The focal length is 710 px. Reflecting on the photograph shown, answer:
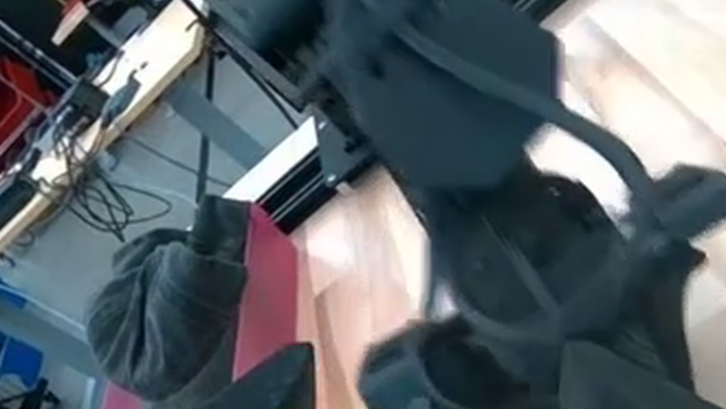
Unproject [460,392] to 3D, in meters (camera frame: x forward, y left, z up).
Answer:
(0.301, -0.042, -0.081)

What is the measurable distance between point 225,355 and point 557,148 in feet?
0.958

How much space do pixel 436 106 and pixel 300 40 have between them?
0.222 feet

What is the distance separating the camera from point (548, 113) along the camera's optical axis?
222mm

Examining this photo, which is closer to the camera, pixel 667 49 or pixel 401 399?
pixel 401 399

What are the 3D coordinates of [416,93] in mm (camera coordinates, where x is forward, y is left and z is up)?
(226, -17, 34)

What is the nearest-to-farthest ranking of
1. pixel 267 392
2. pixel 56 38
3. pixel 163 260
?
pixel 267 392 → pixel 163 260 → pixel 56 38

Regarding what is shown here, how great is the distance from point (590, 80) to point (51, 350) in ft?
10.382

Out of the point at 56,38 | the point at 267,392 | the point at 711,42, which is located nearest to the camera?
the point at 267,392

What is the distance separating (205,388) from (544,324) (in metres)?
0.362

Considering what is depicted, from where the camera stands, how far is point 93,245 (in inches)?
122.00

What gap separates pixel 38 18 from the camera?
473.8cm

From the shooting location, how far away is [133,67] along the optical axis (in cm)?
220.7

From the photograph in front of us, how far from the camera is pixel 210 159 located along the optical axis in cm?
251.1

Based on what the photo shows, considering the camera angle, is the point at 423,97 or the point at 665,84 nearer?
the point at 423,97

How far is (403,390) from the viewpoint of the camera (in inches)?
12.04

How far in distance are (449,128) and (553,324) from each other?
0.250ft

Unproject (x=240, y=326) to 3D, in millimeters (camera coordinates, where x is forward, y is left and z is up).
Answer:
(539, 93, -93)

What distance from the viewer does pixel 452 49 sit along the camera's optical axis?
224 mm

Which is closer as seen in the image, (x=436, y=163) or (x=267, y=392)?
(x=267, y=392)

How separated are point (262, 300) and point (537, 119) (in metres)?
0.403

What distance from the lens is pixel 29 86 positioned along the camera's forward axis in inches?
188.05

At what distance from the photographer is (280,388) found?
0.087 m
